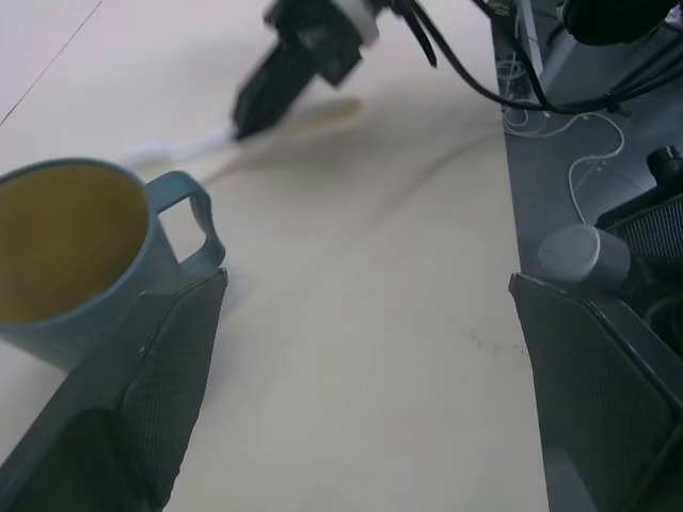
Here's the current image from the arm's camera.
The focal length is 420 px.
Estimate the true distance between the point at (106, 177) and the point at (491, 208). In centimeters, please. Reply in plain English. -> That's roughly 24.5 cm.
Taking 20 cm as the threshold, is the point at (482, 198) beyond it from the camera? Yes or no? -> yes
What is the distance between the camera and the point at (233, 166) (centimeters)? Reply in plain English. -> It's about 31.1 cm away.
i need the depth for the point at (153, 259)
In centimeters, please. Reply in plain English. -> About 16.8 cm from the camera.
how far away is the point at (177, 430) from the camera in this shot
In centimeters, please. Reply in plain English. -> Roughly 7.3 cm from the viewpoint.
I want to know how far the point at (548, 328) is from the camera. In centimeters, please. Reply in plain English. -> Its depth is about 8.5 cm.
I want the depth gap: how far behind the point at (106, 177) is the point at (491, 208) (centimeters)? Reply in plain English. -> 12.4 cm, approximately.
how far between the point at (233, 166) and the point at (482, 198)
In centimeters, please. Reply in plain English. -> Straight line: 18.5 cm.
